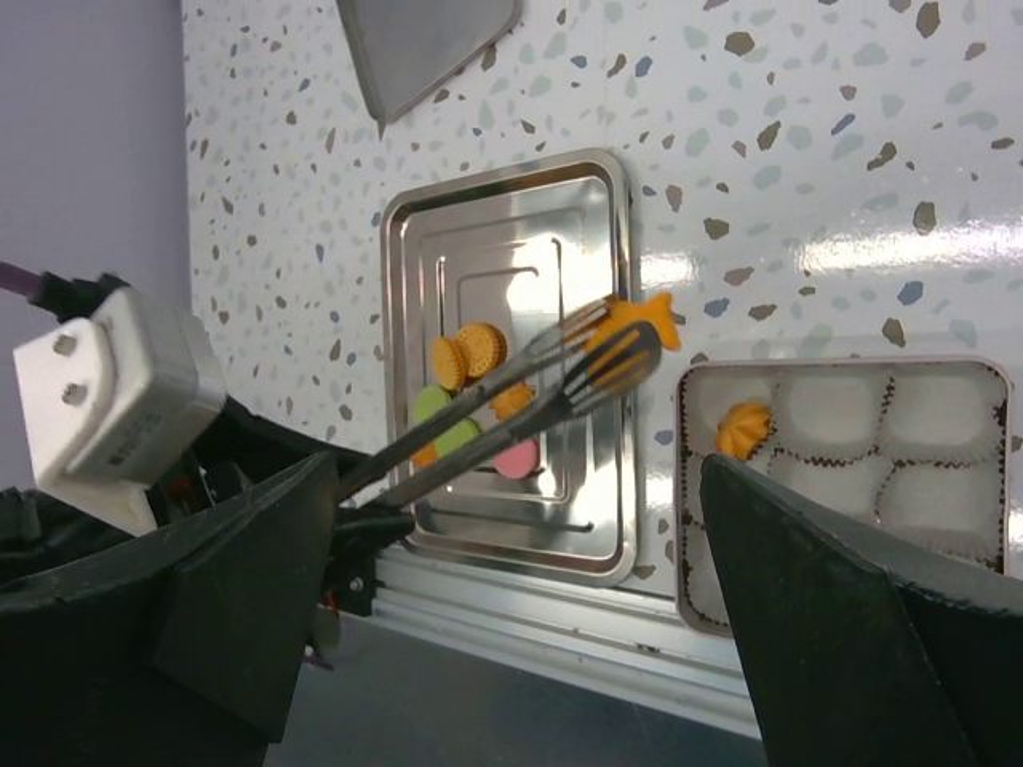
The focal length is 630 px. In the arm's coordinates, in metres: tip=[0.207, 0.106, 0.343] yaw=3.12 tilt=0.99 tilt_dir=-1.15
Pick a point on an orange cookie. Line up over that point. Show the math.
Orange cookie: pixel (449, 360)
Going straight down, the gripper lands at: (783, 413)
Gap right in the picture ≈ -0.277 m
Gap up in the picture ≈ 0.040 m
Picture right, in the arm's axes = (cos(yaw), sin(yaw)) = (cos(3.12), sin(3.12)) = (-1.000, 0.022)
Picture up, in the arm's axes = (-sin(yaw), cos(yaw)) = (-0.022, -1.000)
Move = gap right × picture right + gap up × picture up = -0.277 × (-1.000, 0.022) + 0.040 × (-0.022, -1.000) = (0.276, -0.046) m
Target = tip + move = (0.207, 0.106) + (0.276, -0.046) = (0.483, 0.060) m
Distance to move = √(0.276² + (-0.046)²) = 0.280 m
Lined up before moving (within 0.02 m)? 0.280 ≥ 0.02, so no
